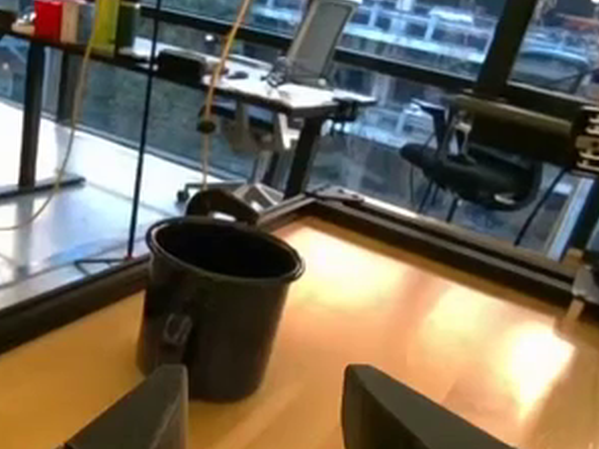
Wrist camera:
1. Can you see whether pixel (221, 429) or pixel (521, 209) is farther from the camera?
[a] pixel (221, 429)
[b] pixel (521, 209)
b
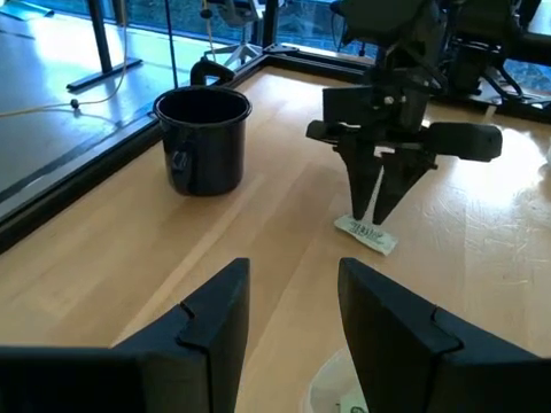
2. Can you see whether pixel (76, 221) or pixel (204, 44) is farther from the camera?
[a] pixel (76, 221)
[b] pixel (204, 44)
b
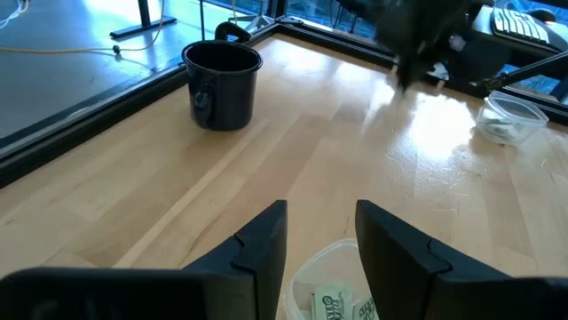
3. Can you see whether pixel (33, 172) or pixel (516, 212) is farther from the camera?
[a] pixel (33, 172)
[b] pixel (516, 212)
b
